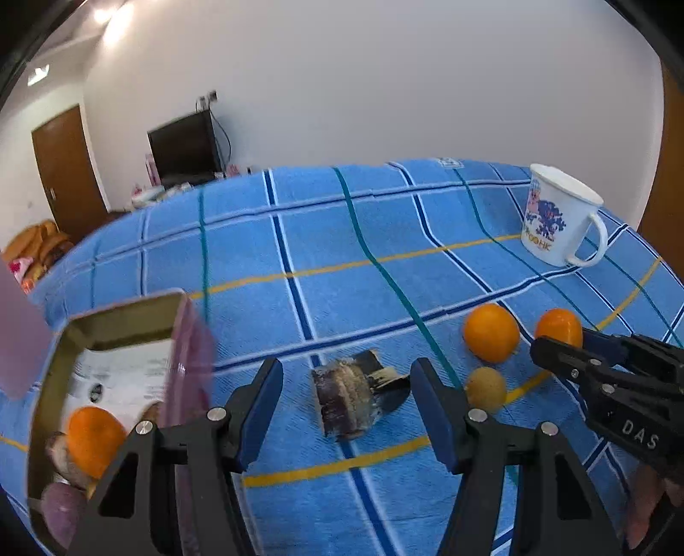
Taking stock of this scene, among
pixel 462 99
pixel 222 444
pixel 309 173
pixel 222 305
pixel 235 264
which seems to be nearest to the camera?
pixel 222 444

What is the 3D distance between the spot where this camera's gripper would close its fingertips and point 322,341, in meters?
0.046

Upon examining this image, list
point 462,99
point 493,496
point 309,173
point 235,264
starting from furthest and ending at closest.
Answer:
point 462,99, point 309,173, point 235,264, point 493,496

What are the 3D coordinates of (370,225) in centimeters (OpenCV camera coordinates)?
(2.6, -7.1, 26.4)

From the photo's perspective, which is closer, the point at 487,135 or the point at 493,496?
the point at 493,496

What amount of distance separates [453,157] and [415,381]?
120.3 centimetres

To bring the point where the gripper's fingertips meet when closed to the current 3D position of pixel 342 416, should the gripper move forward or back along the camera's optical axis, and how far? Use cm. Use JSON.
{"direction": "back", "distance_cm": 2.3}

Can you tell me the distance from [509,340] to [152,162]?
8.306 feet

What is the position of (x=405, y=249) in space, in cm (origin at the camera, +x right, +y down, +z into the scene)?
(5.9, -4.5, 25.3)

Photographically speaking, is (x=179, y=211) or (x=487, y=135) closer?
(x=179, y=211)

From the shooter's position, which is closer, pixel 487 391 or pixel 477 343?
pixel 487 391

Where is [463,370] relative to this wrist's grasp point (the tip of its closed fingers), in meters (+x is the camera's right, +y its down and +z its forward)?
(0.077, 0.014, 0.023)

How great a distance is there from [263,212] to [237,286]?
84 mm

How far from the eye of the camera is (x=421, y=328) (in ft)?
0.591

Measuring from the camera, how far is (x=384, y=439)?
12.6 cm

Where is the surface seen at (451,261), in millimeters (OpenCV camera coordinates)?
(102, -32, 238)

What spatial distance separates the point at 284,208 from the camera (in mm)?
253

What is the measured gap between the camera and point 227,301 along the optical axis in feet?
0.668

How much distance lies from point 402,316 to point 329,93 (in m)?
1.276

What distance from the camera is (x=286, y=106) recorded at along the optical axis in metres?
1.101

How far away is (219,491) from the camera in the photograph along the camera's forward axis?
0.044 metres

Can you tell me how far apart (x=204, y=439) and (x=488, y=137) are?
1.271 meters

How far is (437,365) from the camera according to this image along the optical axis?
0.517 feet

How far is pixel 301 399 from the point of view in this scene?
5.68 inches

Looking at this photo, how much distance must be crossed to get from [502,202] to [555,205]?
0.100m

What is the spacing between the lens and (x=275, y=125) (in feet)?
3.924

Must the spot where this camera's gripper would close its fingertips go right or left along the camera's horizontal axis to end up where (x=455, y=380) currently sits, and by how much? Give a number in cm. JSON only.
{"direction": "right", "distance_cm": 6.9}
